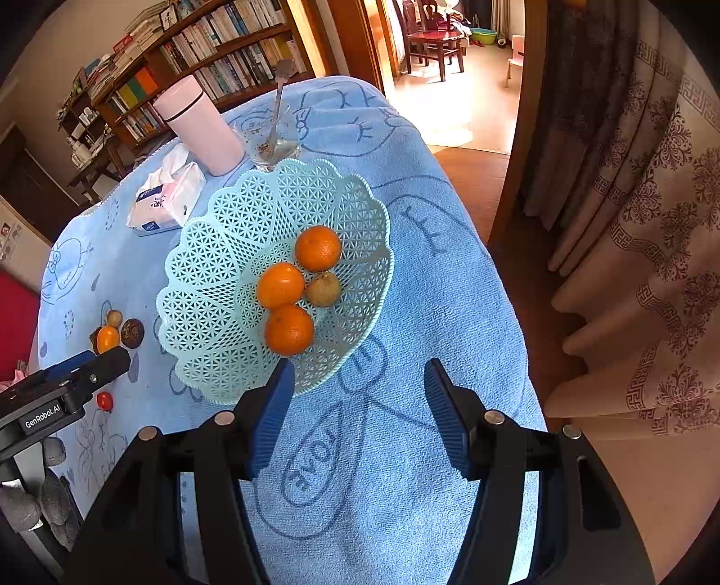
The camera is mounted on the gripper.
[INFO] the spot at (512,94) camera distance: 153.9 centimeters
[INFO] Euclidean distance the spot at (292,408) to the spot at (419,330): 11.6 centimeters
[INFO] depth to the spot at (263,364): 21.1 centimeters
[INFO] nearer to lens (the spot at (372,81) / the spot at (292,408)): the spot at (292,408)
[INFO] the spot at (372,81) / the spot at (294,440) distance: 137.9 centimeters
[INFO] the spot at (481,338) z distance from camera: 16.7 centimeters
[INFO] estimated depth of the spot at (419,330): 19.1 centimeters
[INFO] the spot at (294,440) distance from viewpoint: 19.2 centimeters
